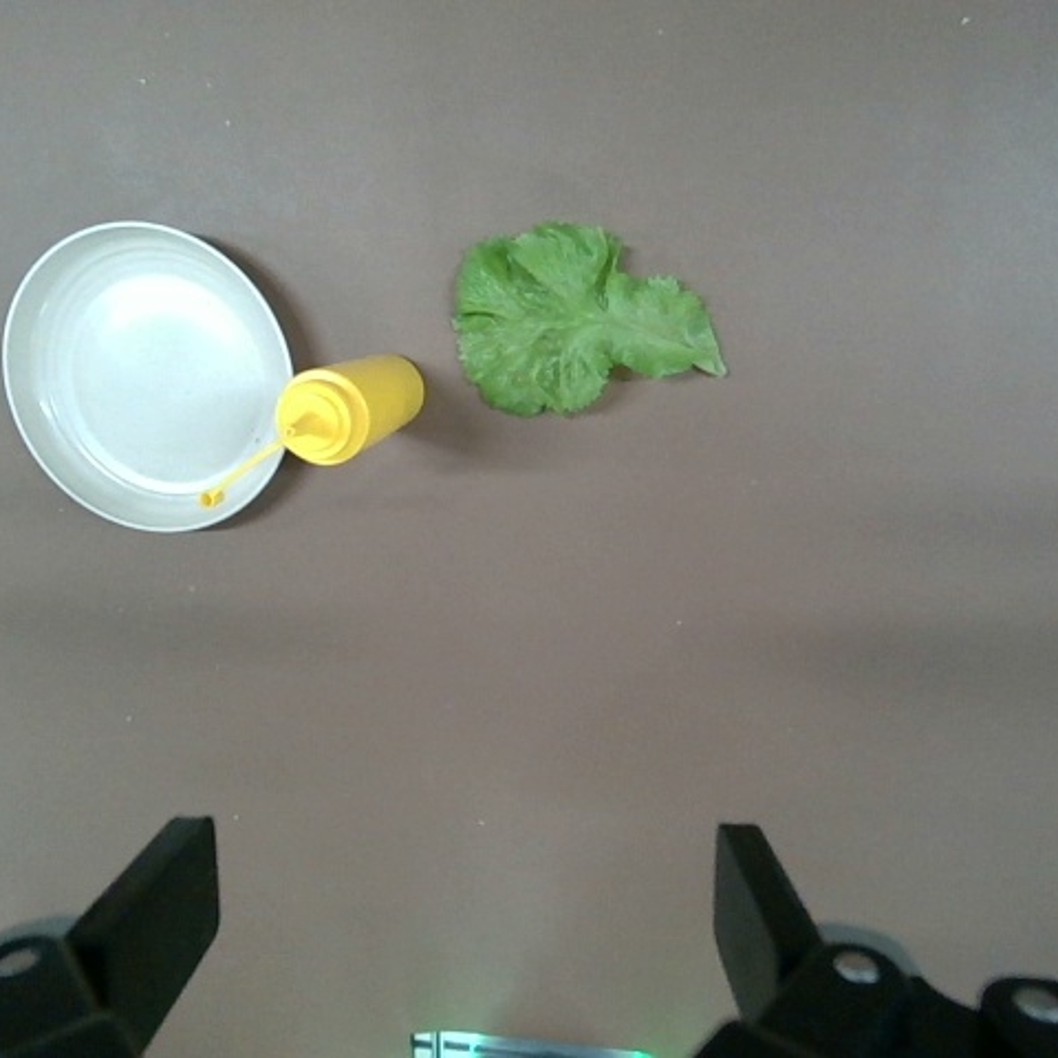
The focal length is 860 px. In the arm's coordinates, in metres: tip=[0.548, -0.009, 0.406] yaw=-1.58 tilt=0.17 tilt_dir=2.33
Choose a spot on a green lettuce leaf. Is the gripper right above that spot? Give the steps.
Green lettuce leaf: pixel (578, 318)
Where the gripper would land: (581, 481)
Offset right in the image ≈ -0.002 m
Offset up in the image ≈ 0.104 m
Image right, in the arm's axes = (cos(yaw), sin(yaw)) = (cos(-1.58), sin(-1.58)) = (-0.009, -1.000)
Image up, in the arm's axes = (-sin(yaw), cos(yaw)) = (1.000, -0.009)
Move = offset right · image right + offset up · image up = -0.002 · (-0.009, -1.000) + 0.104 · (1.000, -0.009) = (0.104, 0.001) m
Goal = tip + move = (0.548, -0.009) + (0.104, 0.001) = (0.652, -0.008) m
Length of the move = √(0.104² + 0.001²) = 0.104 m
Lined up (within 0.02 m)? 0.104 ≥ 0.02, so no
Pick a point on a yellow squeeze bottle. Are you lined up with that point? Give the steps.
Yellow squeeze bottle: pixel (347, 413)
Where the gripper would land: (581, 481)
Offset right in the image ≈ -0.106 m
Offset up in the image ≈ 0.058 m
Image right, in the arm's axes = (cos(yaw), sin(yaw)) = (cos(-1.58), sin(-1.58)) = (-0.009, -1.000)
Image up, in the arm's axes = (-sin(yaw), cos(yaw)) = (1.000, -0.009)
Move = offset right · image right + offset up · image up = -0.106 · (-0.009, -1.000) + 0.058 · (1.000, -0.009) = (0.059, 0.105) m
Goal = tip + move = (0.548, -0.009) + (0.059, 0.105) = (0.607, 0.096) m
Length of the move = √(0.059² + 0.105²) = 0.120 m
Lined up (within 0.02 m)? 0.120 ≥ 0.02, so no
